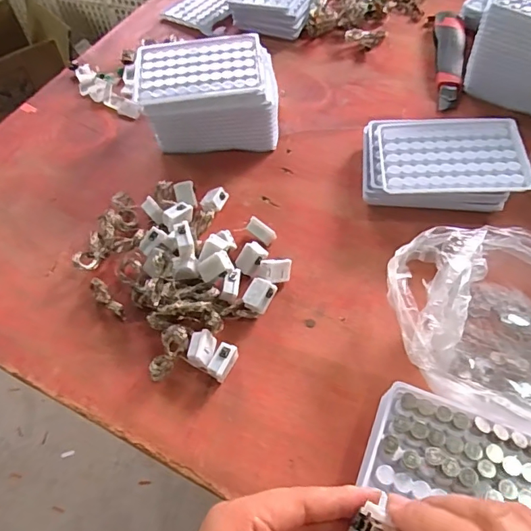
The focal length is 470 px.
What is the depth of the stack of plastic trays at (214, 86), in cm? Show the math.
Opposite edges: (133, 93), (278, 93)
Physical size across the view ≈ 15.6 cm
Size in pixels = 278 - 133 = 145 px
Distance = focal length * physical size / size in pixels = 470 * 15.6 / 145 = 50.6 cm
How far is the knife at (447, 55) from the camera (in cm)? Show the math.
Opposite edges: (449, 11), (449, 109)
Physical size across the view ≈ 11.7 cm
Size in pixels = 109 - 11 = 98 px
Distance = focal length * physical size / size in pixels = 470 * 11.7 / 98 = 56.1 cm
